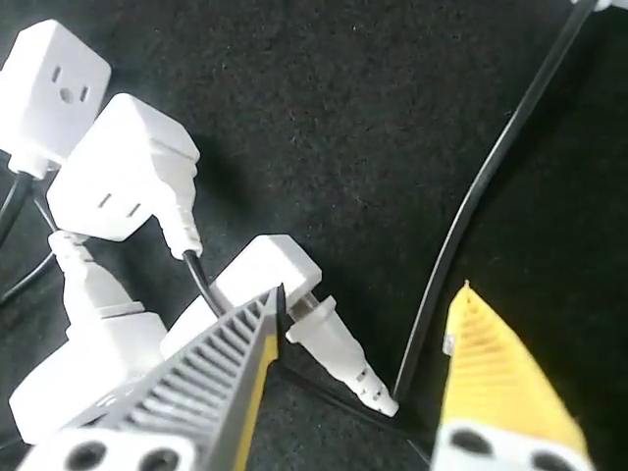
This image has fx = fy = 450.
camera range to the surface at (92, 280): 0.148 m
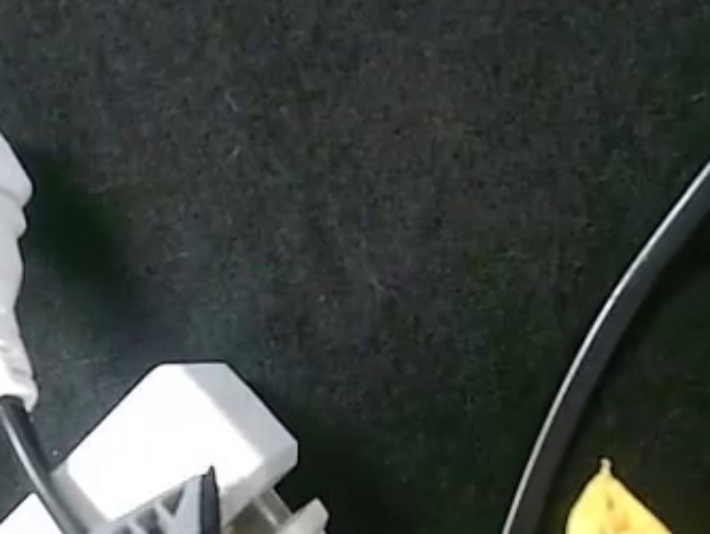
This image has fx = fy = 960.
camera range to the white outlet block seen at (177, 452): 0.126 m
